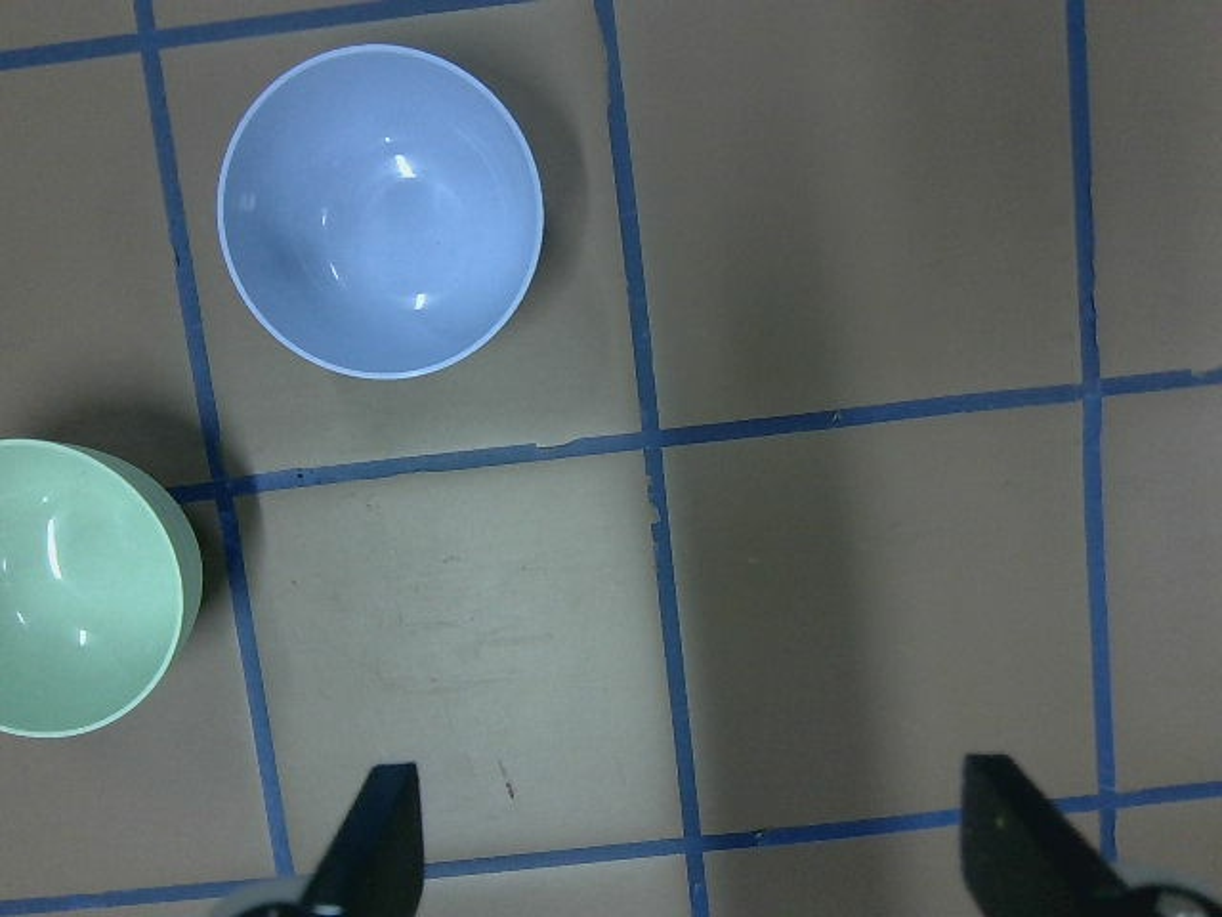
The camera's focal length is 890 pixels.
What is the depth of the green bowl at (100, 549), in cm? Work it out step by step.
True size: about 13.7 cm
Edges: (101, 453), (101, 726)
Size in the image = 726 - 453 = 273 px
Distance = focal length * true size / size in the image = 890 * 13.7 / 273 = 44.7 cm
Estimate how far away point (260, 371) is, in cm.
48.7
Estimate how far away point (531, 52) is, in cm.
46.3
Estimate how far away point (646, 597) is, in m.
0.500
